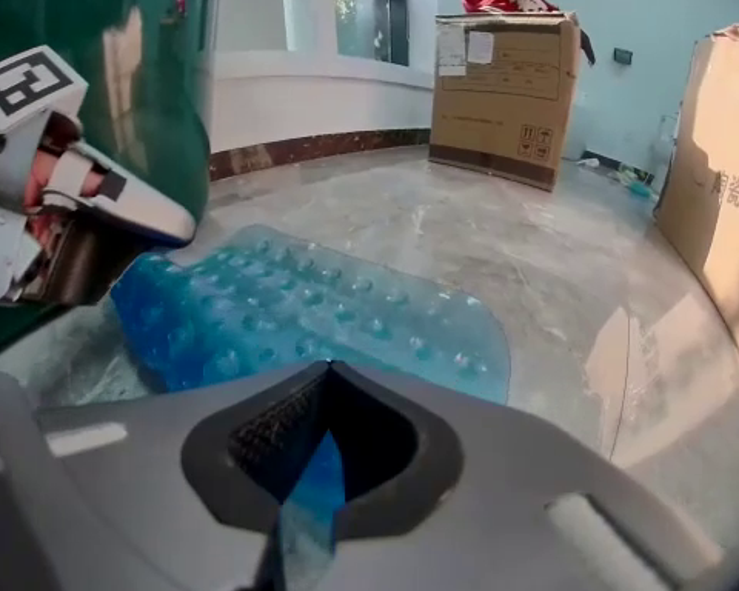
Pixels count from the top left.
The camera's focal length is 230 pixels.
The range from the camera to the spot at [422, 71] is 90.3cm.
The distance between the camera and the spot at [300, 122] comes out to 68.7cm.
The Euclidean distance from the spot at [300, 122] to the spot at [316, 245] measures 69.8cm.
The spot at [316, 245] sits 31.9cm from the camera.
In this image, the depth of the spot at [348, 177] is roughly 60.1cm.
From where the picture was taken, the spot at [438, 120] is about 68.5cm away.
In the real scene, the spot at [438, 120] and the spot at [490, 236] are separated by 61.4cm, point to point.
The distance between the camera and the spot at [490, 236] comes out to 36.4cm.
